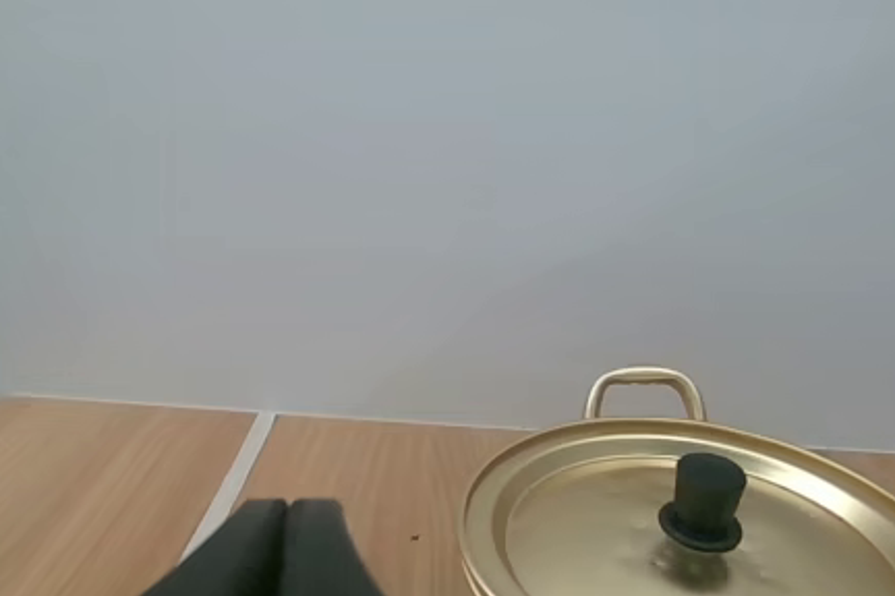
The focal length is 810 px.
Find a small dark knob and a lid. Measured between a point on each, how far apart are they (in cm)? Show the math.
Small dark knob: pixel (697, 520), depth: about 27.2 cm
Lid: pixel (769, 582), depth: about 25.8 cm
Offset in the image plane: about 2.5 cm
Depth offset = 27.2 - 25.8 = 1.4 cm
Distance = sqrt(offset in the image plane^2 + depth offset^2) = sqrt(2.5^2 + 1.4^2) = 2.9 cm
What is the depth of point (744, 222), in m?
0.435
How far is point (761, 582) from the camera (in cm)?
25.8
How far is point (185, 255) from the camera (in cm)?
48.8
